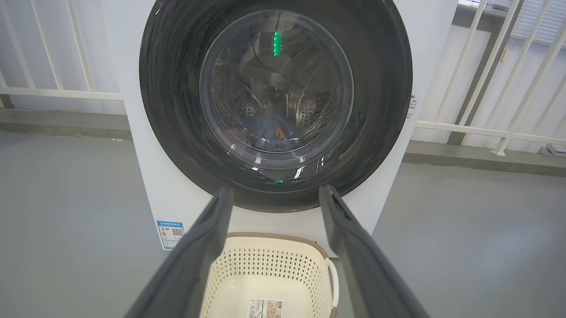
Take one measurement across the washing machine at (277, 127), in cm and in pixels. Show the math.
Actual span ≈ 56.7 cm
Endpoints: (130, 127), (413, 127)
Span in the image = 413 - 130 = 283 px
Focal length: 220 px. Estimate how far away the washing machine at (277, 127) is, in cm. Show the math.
Distance = focal length × actual span / span in the image = 220 × 56.7 / 283 = 44.1 cm
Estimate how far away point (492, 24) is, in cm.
107.0
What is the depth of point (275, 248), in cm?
54.4
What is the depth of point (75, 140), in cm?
114.5
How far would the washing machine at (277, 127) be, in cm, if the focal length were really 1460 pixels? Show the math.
Distance = focal length × actual span / span in the image = 1460 × 56.7 / 283 = 292.5 cm
